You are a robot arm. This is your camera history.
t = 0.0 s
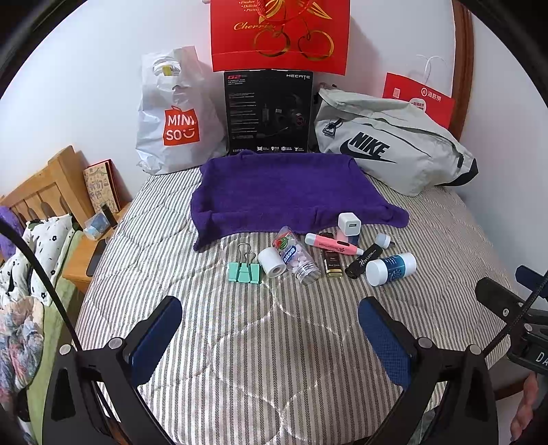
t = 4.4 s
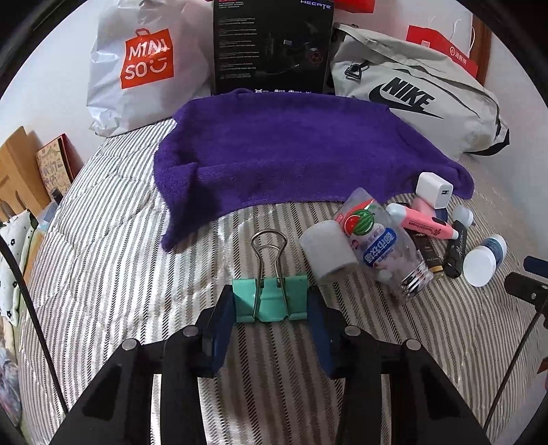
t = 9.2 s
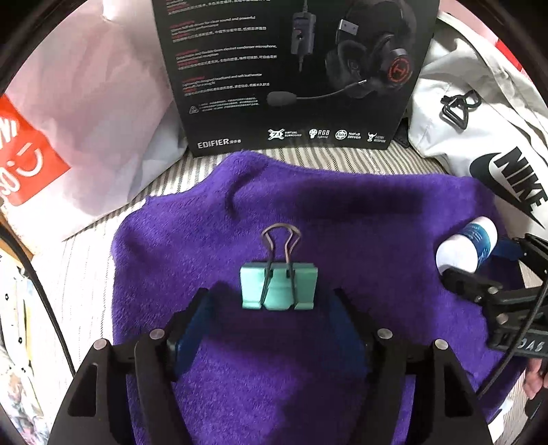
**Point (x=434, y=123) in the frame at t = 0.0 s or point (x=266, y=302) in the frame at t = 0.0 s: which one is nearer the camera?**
point (x=266, y=302) in the frame at t = 0.0 s

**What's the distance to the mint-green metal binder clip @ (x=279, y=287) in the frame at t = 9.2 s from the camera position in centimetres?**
11.1 cm

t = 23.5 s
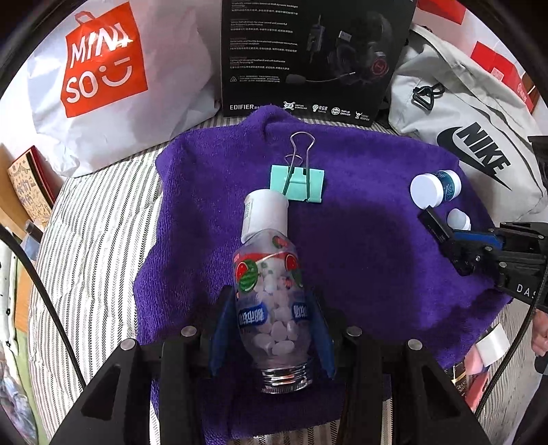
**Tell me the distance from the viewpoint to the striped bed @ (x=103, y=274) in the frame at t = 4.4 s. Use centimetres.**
12.6 cm

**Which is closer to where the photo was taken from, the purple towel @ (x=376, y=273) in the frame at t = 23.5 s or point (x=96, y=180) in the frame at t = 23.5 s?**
the purple towel @ (x=376, y=273) in the frame at t = 23.5 s

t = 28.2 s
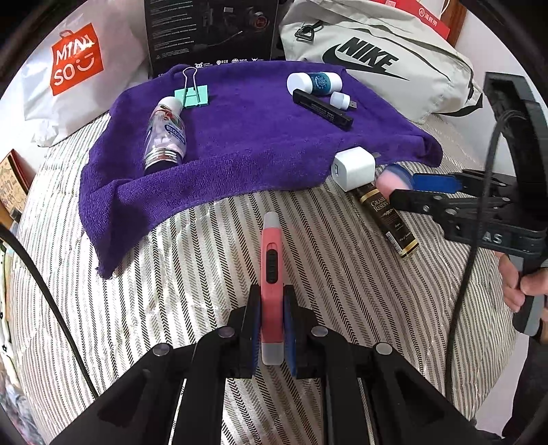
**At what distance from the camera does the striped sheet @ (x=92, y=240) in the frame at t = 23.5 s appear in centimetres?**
14.0 cm

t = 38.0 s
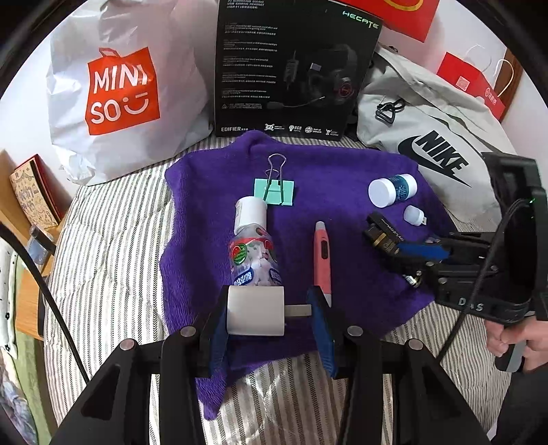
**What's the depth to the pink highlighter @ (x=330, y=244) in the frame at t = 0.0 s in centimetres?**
29.3 cm

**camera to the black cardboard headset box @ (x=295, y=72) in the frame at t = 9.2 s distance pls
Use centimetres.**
11.9 cm

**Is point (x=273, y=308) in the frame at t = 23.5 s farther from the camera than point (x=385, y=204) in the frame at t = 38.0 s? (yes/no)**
no

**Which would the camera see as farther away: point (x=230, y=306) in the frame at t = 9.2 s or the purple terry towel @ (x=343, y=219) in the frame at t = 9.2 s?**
the purple terry towel @ (x=343, y=219) in the frame at t = 9.2 s

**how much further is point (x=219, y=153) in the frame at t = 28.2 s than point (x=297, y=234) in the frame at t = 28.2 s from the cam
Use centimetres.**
2.3 cm

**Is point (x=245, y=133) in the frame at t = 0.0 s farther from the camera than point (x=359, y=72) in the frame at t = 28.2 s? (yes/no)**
yes

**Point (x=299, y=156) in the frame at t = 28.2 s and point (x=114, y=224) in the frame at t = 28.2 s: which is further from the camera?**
point (x=299, y=156) in the frame at t = 28.2 s

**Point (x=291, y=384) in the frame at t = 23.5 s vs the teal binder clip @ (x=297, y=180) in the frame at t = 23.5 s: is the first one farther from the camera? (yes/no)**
no

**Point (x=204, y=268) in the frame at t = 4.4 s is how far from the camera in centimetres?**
13.6 cm

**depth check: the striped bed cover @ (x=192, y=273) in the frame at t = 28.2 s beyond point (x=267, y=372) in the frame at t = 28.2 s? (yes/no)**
yes

